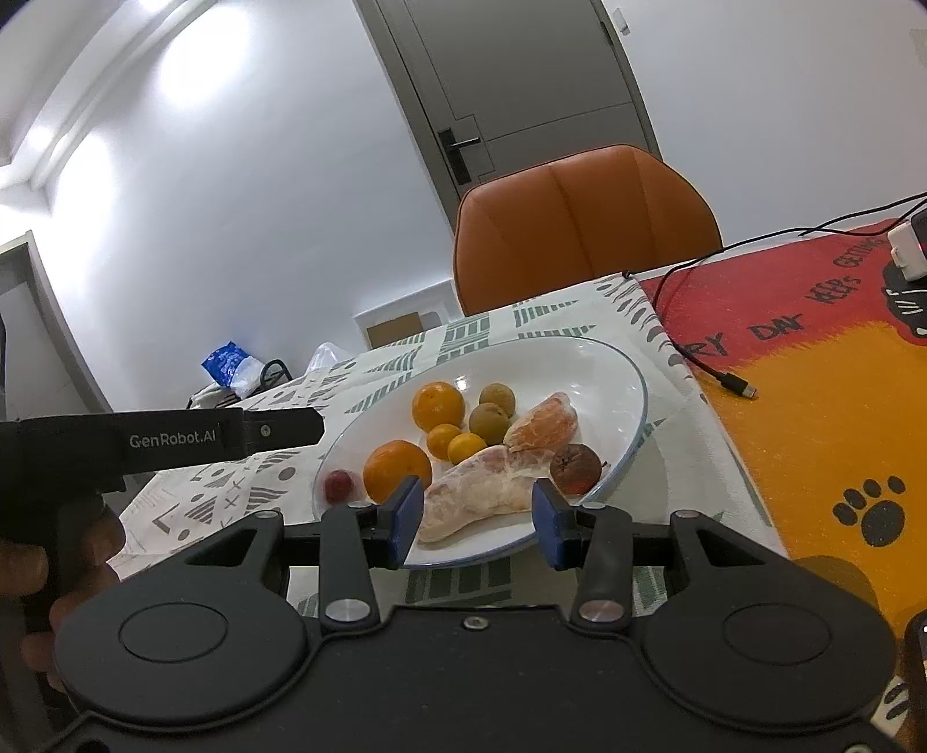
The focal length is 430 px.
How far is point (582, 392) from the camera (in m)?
0.272
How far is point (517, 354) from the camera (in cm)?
31.9
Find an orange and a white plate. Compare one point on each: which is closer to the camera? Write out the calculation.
Orange: at (435, 404), depth ≈ 29.8 cm
White plate: at (603, 383), depth ≈ 25.5 cm
Depths: 25.5 < 29.8
Answer: white plate
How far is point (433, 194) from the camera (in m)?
1.577
